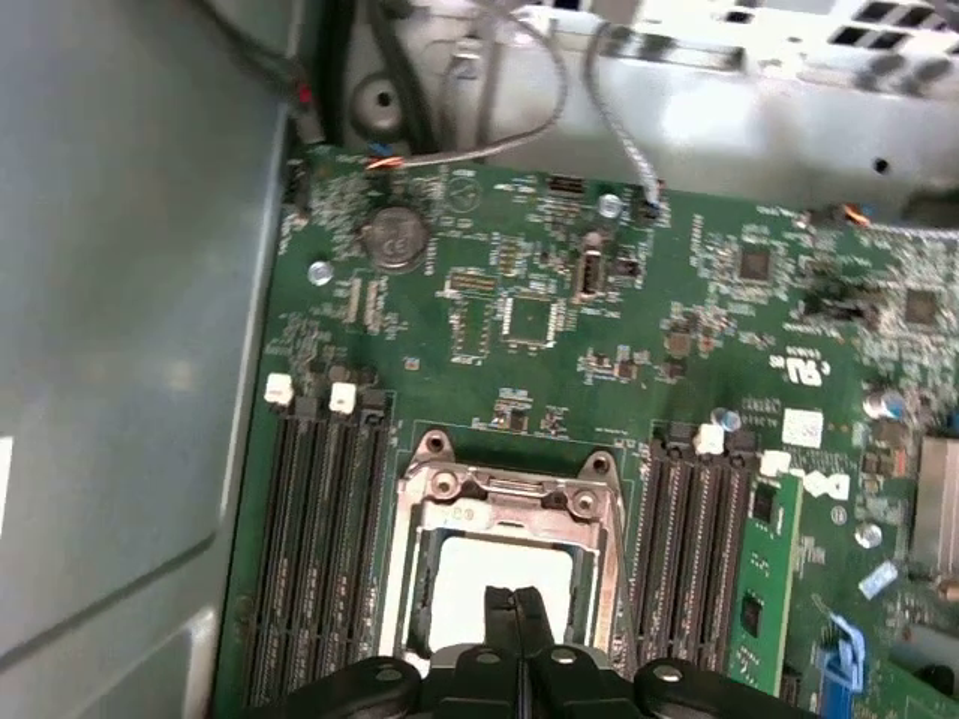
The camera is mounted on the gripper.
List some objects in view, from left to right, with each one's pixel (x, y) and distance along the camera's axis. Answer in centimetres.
black RAM slot: [295, 439]; 19.7 cm
black RAM slot: [318, 502]; 19.6 cm
black RAM slot: [336, 469]; 19.5 cm
black RAM slot: [346, 556]; 19.6 cm
black RAM slot: [373, 478]; 19.4 cm
gray cable: [510, 143]; 18.2 cm
gray cable: [646, 173]; 15.2 cm
black RAM slot: [649, 510]; 19.6 cm
black RAM slot: [669, 531]; 19.4 cm
black RAM slot: [703, 507]; 19.3 cm
black RAM slot: [736, 478]; 19.3 cm
green motherboard: [763, 385]; 20.0 cm
blue plastic clip: [842, 665]; 18.6 cm
gray cable: [913, 232]; 20.1 cm

